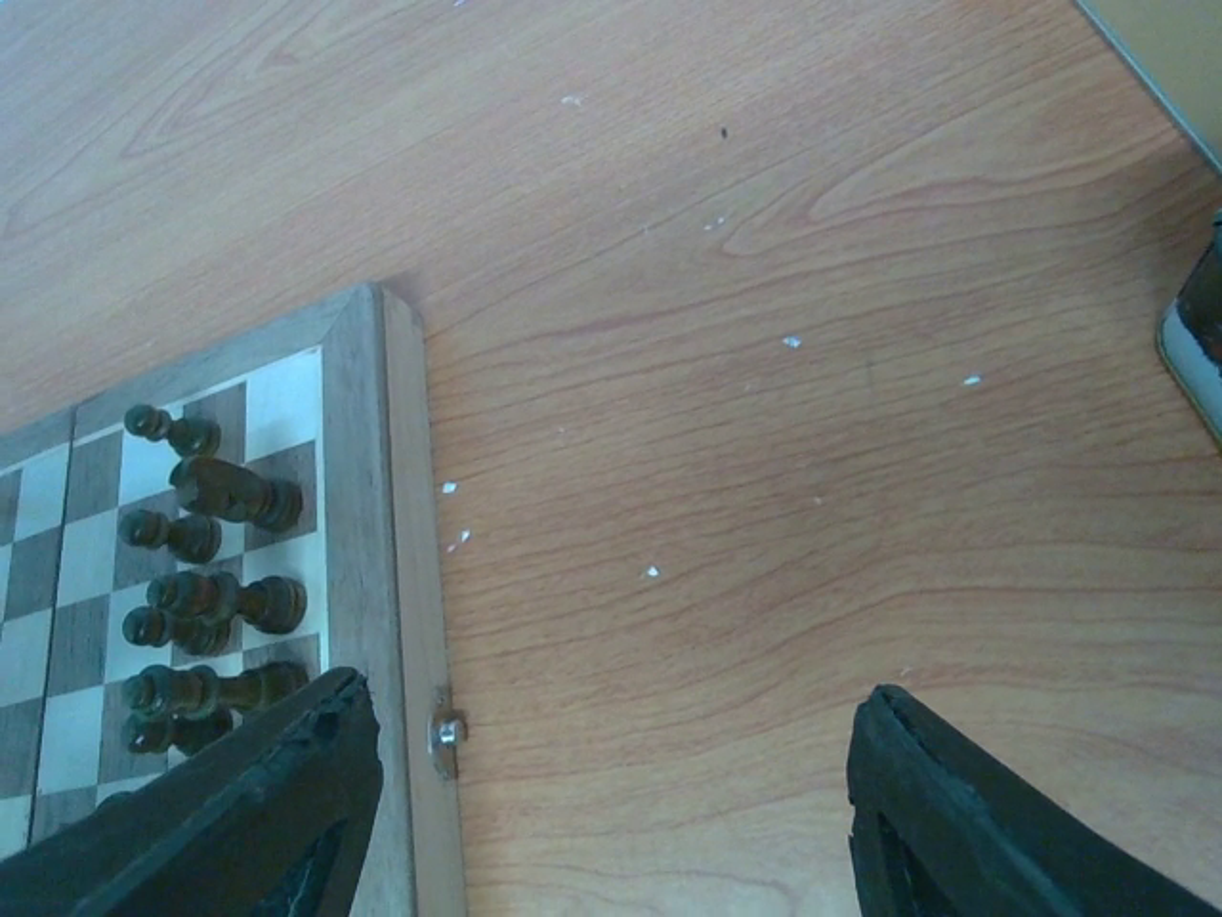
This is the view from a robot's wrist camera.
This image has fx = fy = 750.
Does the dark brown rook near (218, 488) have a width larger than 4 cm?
no

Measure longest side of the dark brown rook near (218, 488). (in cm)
Around 3.8 cm, longest side.

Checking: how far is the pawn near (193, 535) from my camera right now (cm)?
23.4 cm from the camera.

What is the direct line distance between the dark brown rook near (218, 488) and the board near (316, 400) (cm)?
It comes to 4.6 cm.

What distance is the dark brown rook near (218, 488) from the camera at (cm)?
Looks like 20.7 cm.

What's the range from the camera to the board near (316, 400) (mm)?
I'd estimate 242 mm.

